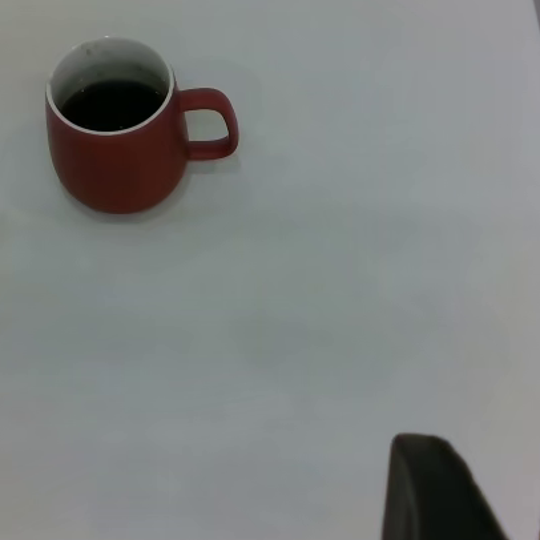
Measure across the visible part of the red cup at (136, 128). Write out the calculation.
True size ≈ 11.1 cm
Opposite edges: (80, 46), (175, 185)
Apparent size = √((175 − 80)² + (185 − 46)²) = 168 px
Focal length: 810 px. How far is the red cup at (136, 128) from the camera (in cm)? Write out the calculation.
Distance = focal length × true size ÷ apparent size = 810 × 11.1 ÷ 168 = 53.5 cm
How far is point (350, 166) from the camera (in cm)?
58.7
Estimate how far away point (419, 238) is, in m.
0.556
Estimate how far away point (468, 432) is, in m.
0.486
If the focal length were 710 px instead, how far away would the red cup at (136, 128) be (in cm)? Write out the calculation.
Distance = focal length × true size ÷ apparent size = 710 × 11.1 ÷ 168 = 46.9 cm
